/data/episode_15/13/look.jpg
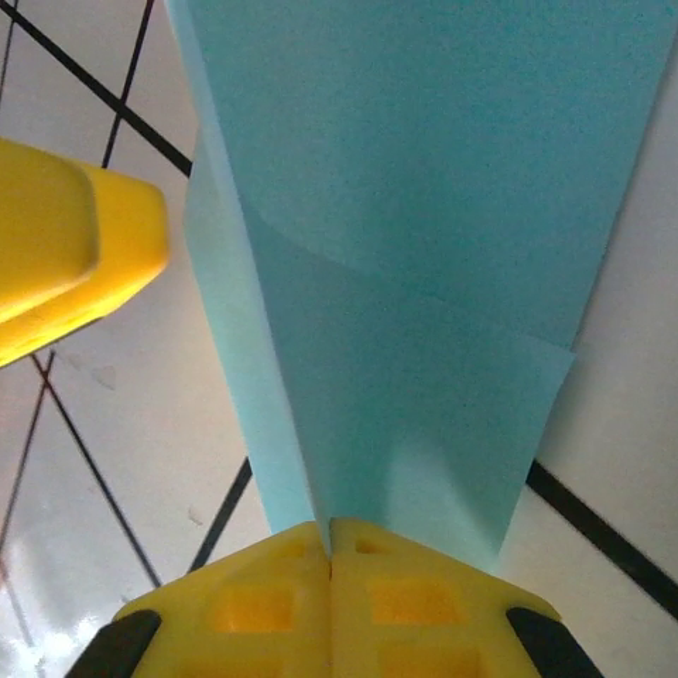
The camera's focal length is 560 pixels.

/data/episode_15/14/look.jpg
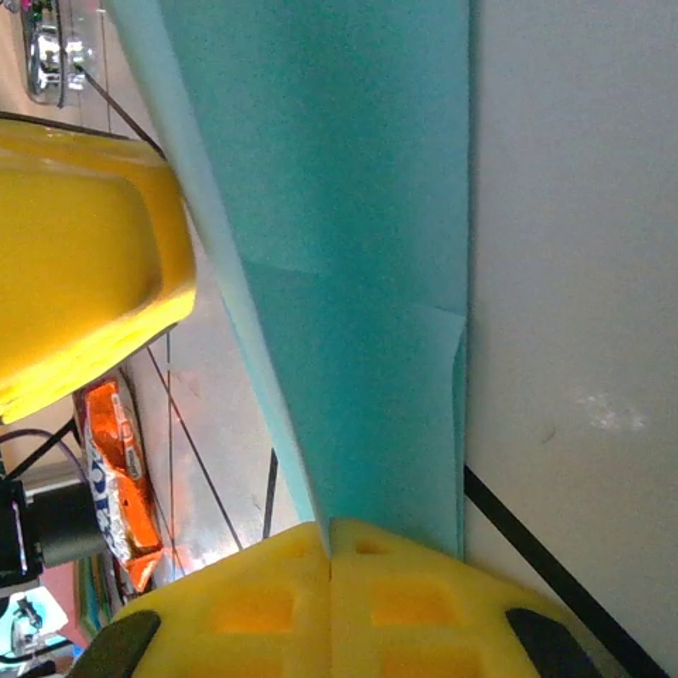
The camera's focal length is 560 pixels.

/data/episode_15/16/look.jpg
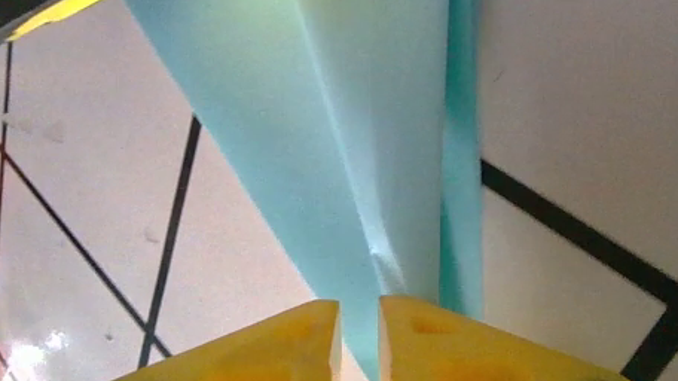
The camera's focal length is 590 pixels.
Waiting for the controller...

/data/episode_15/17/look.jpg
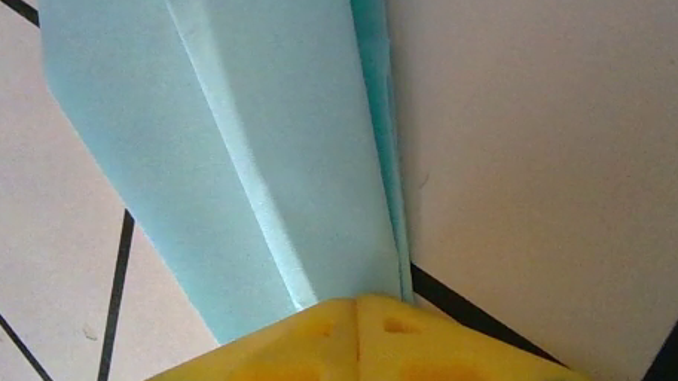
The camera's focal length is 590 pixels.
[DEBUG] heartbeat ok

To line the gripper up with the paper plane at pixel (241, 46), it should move 1.9cm to the left and 3.9cm up.
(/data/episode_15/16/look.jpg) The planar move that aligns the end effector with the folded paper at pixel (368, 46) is 0.2cm to the right and 3.6cm up.
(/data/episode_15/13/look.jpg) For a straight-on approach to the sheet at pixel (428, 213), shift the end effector 1.7cm to the right and 5.0cm up.
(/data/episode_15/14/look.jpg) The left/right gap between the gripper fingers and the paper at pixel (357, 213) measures 0.3cm to the right.
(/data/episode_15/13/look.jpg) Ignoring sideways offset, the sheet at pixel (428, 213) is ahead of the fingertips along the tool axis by 2.6cm.
